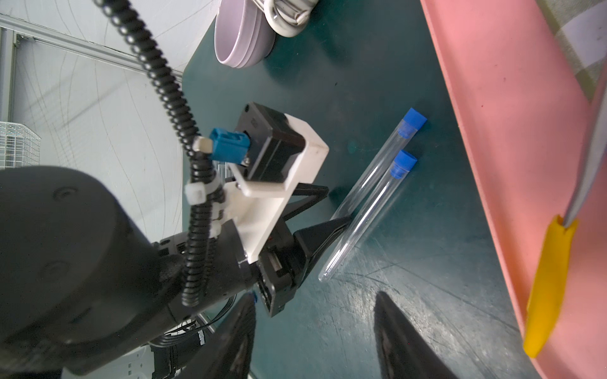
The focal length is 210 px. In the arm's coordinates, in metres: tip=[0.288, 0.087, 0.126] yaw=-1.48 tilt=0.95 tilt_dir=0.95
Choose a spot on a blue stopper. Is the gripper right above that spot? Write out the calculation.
Blue stopper: at (414, 120)
Spot straight below the gripper: (418, 261)
Error right in the picture ≈ 0.006 m
Error up in the picture ≈ 0.109 m
Picture right, in the arm's axes = (cos(yaw), sin(yaw)) = (cos(-1.48), sin(-1.48)) = (0.091, -0.996)
Picture up, in the arm's axes = (-sin(yaw), cos(yaw)) = (0.996, 0.091)
Move = error right × picture right + error up × picture up = 0.006 × (0.091, -0.996) + 0.109 × (0.996, 0.091) = (0.109, 0.004) m
New position = tip + move = (0.288, 0.087) + (0.109, 0.004) = (0.397, 0.091) m
Length of the move = √(0.109² + 0.004²) = 0.109 m
Lined up (within 0.02 m)? 0.109 ≥ 0.02, so no
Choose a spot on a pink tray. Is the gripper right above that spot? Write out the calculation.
Pink tray: at (521, 107)
Spot straight below the gripper: (418, 261)
Error right in the picture ≈ 0.069 m
Error up in the picture ≈ 0.100 m
Picture right, in the arm's axes = (cos(yaw), sin(yaw)) = (cos(-1.48), sin(-1.48)) = (0.091, -0.996)
Picture up, in the arm's axes = (-sin(yaw), cos(yaw)) = (0.996, 0.091)
Move = error right × picture right + error up × picture up = 0.069 × (0.091, -0.996) + 0.100 × (0.996, 0.091) = (0.106, -0.060) m
New position = tip + move = (0.288, 0.087) + (0.106, -0.060) = (0.394, 0.027) m
Length of the move = √(0.106² + (-0.060)²) = 0.122 m
Lined up (within 0.02 m)? 0.122 ≥ 0.02, so no
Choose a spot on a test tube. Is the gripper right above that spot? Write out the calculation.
Test tube: at (403, 163)
Spot straight below the gripper: (418, 261)
Error right in the picture ≈ -0.003 m
Error up in the picture ≈ 0.076 m
Picture right, in the arm's axes = (cos(yaw), sin(yaw)) = (cos(-1.48), sin(-1.48)) = (0.091, -0.996)
Picture up, in the arm's axes = (-sin(yaw), cos(yaw)) = (0.996, 0.091)
Move = error right × picture right + error up × picture up = -0.003 × (0.091, -0.996) + 0.076 × (0.996, 0.091) = (0.075, 0.010) m
New position = tip + move = (0.288, 0.087) + (0.075, 0.010) = (0.363, 0.097) m
Length of the move = √(0.075² + 0.010²) = 0.076 m
Lined up (within 0.02 m)? 0.076 ≥ 0.02, so no
